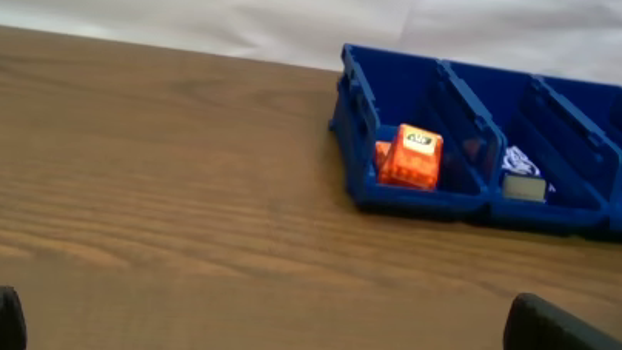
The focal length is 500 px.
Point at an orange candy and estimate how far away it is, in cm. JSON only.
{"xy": [410, 168], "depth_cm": 38.5}
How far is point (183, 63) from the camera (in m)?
0.580
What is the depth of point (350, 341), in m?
0.293
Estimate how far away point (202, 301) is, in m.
0.302
